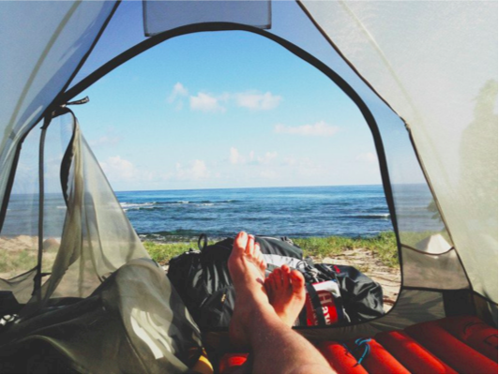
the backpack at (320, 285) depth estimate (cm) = 141
